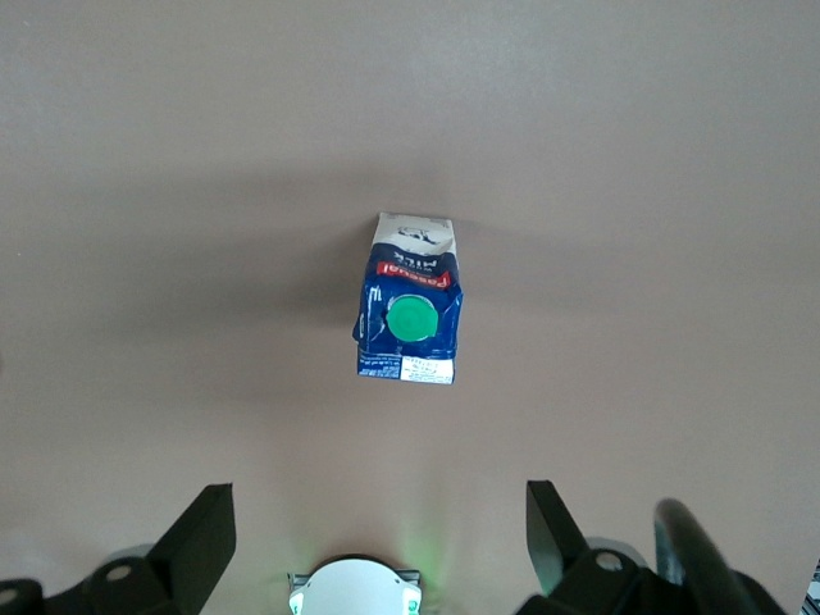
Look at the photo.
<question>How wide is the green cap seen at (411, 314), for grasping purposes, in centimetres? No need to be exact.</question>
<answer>Close to 4 cm.</answer>
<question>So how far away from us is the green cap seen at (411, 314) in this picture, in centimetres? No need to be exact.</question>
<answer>Around 34 cm.</answer>
